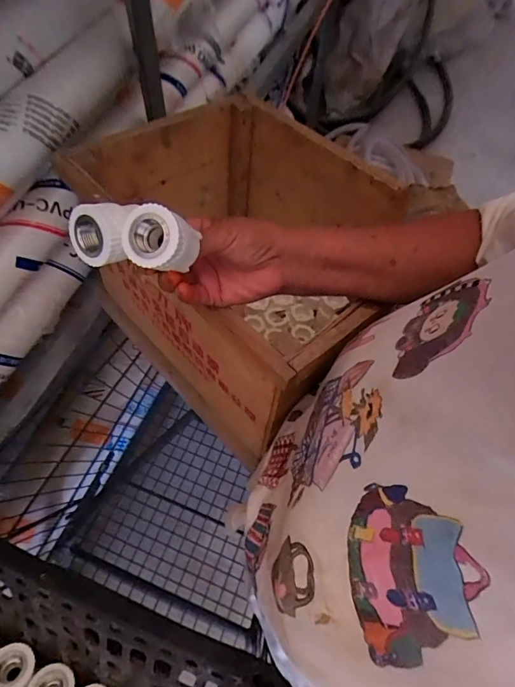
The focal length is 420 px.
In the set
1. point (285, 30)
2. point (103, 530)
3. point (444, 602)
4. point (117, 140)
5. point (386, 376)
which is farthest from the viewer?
point (285, 30)

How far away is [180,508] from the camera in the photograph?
2.801ft

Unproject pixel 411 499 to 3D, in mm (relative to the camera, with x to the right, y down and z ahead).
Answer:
(67, 68, 182)

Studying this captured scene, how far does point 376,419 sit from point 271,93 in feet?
3.79

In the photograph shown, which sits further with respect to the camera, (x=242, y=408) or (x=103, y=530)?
(x=103, y=530)

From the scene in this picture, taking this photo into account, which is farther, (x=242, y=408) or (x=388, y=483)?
(x=242, y=408)

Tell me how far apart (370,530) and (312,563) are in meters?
0.05

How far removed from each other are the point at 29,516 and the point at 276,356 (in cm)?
59.0

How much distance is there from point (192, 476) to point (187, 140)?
0.63m

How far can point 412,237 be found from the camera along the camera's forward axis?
36.2cm

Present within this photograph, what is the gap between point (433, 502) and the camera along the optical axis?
6.77 inches

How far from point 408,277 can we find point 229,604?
2.370ft

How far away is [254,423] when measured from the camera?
0.47m

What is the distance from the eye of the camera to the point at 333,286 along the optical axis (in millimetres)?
365

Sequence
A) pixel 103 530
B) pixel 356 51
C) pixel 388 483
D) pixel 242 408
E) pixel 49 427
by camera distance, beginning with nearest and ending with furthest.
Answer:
1. pixel 388 483
2. pixel 242 408
3. pixel 49 427
4. pixel 103 530
5. pixel 356 51

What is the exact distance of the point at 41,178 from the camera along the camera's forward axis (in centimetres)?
58.7

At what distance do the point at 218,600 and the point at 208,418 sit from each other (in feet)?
1.50

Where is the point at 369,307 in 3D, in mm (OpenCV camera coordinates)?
(102, -33, 381)

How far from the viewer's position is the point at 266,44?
101.7cm

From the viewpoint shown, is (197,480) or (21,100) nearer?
(21,100)

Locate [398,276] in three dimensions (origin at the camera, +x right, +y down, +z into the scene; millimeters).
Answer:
(123, -58, 362)

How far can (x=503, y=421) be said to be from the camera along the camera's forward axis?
0.521 feet

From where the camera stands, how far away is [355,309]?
382mm
